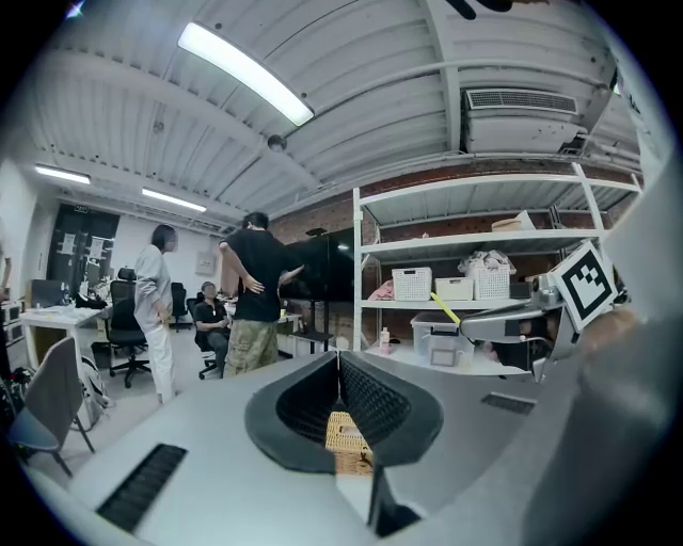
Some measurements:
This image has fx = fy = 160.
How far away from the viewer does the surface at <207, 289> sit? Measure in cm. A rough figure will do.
171 centimetres
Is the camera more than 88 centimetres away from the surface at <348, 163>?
yes
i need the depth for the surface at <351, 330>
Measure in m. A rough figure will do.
1.92 metres
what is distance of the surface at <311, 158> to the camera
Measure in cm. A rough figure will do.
190 centimetres
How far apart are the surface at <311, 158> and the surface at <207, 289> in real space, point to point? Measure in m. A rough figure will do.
2.21 metres
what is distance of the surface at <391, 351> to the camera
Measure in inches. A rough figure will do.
48 inches
